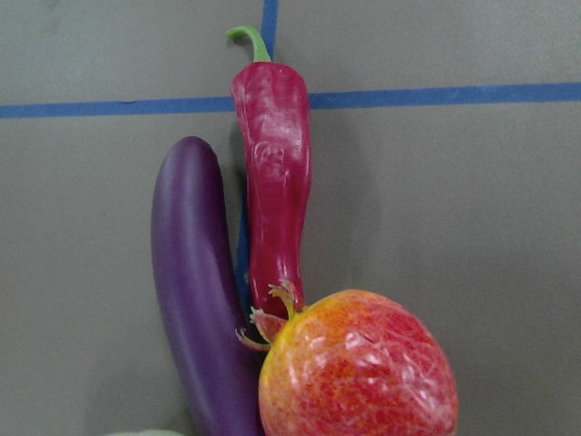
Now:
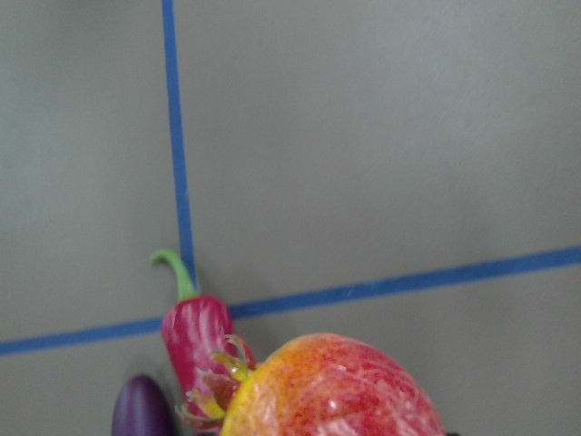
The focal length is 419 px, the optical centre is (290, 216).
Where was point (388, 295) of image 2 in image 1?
[499, 103]
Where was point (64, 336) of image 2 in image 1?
[116, 105]
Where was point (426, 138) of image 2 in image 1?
out of view
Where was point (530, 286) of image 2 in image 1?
out of view
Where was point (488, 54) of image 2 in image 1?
out of view
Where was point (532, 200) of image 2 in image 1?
out of view
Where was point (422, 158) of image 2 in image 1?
out of view
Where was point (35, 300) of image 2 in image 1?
[93, 66]
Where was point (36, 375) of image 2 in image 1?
[80, 141]
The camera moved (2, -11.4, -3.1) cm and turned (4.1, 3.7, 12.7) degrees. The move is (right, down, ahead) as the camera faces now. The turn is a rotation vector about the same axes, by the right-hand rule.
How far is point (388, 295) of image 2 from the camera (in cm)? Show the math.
In image 1: (499, 103)
Lens distortion: small
Corrected for the turn = (499, 103) rotated by (-4.1, -3.7, -12.7) degrees = (438, 99)
Parallax in y = 99 - 295 = -196 px
Pixels from centre = 99 - 216 = -117 px
Depth = (focal length * move down - pixels from centre * move ahead) / parallax = (419 * (-11.4) - (-117) * (-3.1)) / (-196) = (-4776.6 - 362.7) / (-196) = -5139.3 / (-196) = 26.2 cm
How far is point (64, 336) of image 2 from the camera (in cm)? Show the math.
In image 1: (116, 105)
Lens distortion: small
Corrected for the turn = (116, 105) rotated by (-4.1, -3.7, -12.7) degrees = (69, 178)
Parallax in y = 178 - 336 = -158 px
Pixels from centre = 178 - 216 = -38 px
Depth = (focal length * move down - pixels from centre * move ahead) / parallax = (419 * (-11.4) - (-38) * (-3.1)) / (-158) = (-4776.6 - 117.8) / (-158) = -4894.4 / (-158) = 31.0 cm
